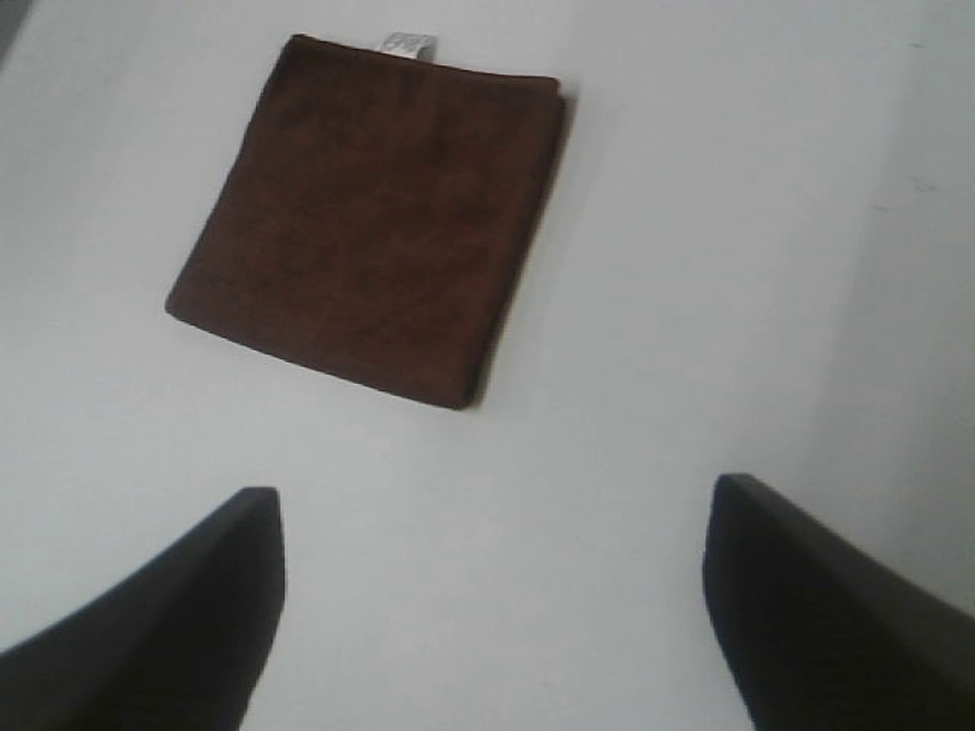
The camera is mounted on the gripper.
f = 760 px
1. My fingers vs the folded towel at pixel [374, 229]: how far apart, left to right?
1.9 in to the left.
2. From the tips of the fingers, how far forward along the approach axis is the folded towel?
About 9.8 in.
